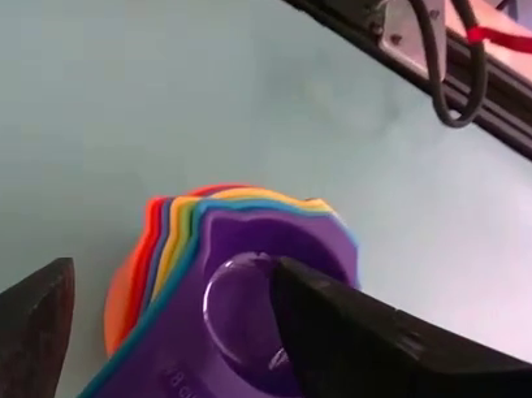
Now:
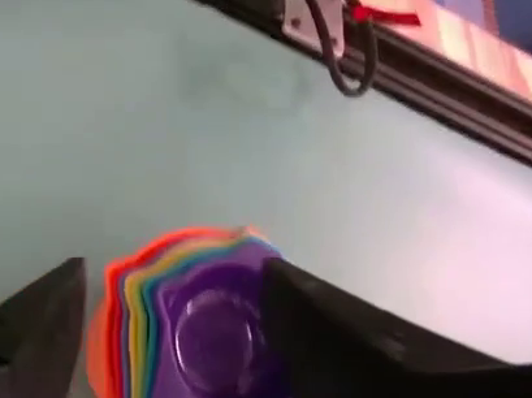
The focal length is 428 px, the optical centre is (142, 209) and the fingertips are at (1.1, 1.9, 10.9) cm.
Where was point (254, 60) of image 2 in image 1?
[346, 74]
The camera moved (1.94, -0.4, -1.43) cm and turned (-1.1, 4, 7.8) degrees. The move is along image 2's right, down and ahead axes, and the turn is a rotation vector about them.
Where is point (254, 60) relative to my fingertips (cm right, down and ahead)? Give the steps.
In image 1: (346, 74)
Lens distortion: small
Without the rotation = (346, 74) rotated by (1.1, -4, -7.8) degrees = (292, 45)
Shift in x = 292 − 254 = 38 px
Pixels from centre = 292 − 142 = 150 px
Depth = (focal length × move right − pixels from centre × move ahead) ÷ shift = (428 × 1.94 − 150 × (-1.43)) ÷ 38 = (830.32 − (-214.5)) ÷ 38 = 1044.82 ÷ 38 = 27.5 cm
Right of the camera = (x − centre x) × depth ÷ focal length = (254 − 142) × 27.5 ÷ 428 = 7.2 cm
Down from the camera = (y − centre y) × depth ÷ focal length = (60 − 209) × 27.5 ÷ 428 = -9.6 cm
Offset = (right, down, depth) − fingertips = (7.2, -9.6, 27.5) − (1.1, 1.9, 10.9) = (6.1, -11.5, 16.6) cm
If I closed now, would that point be between the fingertips? no
